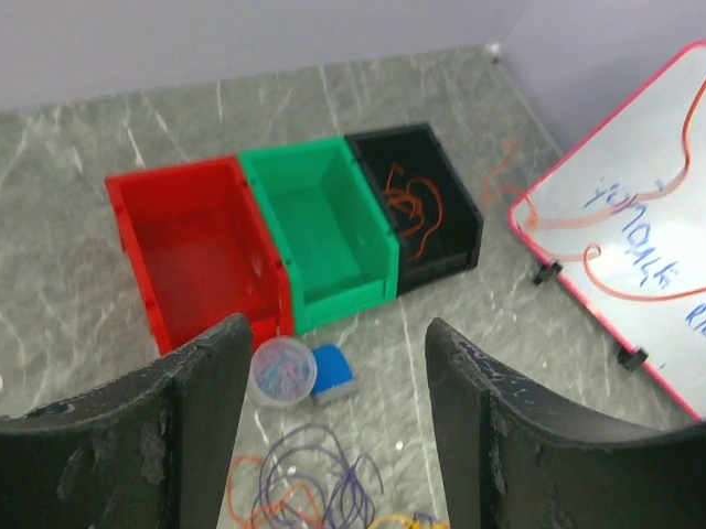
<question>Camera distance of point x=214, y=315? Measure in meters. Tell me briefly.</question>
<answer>The camera is separated from point x=214, y=315 by 0.471 meters.</answer>
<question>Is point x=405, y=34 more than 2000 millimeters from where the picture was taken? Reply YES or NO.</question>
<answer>NO</answer>
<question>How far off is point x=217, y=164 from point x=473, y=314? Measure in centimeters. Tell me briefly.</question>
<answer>In the real scene, point x=473, y=314 and point x=217, y=164 are separated by 34.0 centimeters, point to point.</answer>
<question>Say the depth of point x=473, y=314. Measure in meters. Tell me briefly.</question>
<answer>The range from the camera to point x=473, y=314 is 0.579 meters.</answer>
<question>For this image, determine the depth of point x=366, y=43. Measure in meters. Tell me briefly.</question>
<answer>The depth of point x=366, y=43 is 0.675 meters.</answer>
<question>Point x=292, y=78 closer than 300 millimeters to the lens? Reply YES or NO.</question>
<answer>NO</answer>
